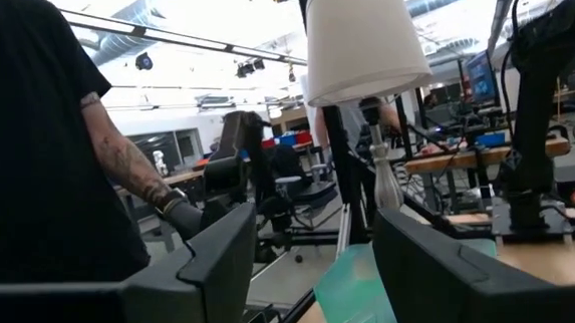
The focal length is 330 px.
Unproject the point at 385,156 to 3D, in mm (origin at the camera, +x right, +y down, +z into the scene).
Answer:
(204, -10, 679)

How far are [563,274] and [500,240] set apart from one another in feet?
0.474

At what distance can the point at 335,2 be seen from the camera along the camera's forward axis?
23.20 inches

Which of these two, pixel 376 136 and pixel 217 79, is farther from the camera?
pixel 217 79

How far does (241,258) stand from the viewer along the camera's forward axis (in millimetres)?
85

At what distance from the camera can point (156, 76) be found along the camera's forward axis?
5.150m

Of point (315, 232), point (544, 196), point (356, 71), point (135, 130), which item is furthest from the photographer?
point (135, 130)

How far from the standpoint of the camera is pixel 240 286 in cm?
8.5

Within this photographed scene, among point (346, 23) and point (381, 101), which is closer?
point (346, 23)

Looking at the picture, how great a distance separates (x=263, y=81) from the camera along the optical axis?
560.8cm

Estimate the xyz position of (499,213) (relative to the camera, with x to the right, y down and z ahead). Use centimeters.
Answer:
(47.2, 11.5, 72.4)

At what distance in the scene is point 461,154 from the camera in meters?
1.805

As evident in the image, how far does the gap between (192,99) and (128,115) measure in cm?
99.7

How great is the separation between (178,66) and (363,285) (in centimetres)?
534.7

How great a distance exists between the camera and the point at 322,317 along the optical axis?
1.775 ft

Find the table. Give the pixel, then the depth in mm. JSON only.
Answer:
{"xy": [569, 262], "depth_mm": 532}

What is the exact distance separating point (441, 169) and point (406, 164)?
197mm

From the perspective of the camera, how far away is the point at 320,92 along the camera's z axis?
0.620m
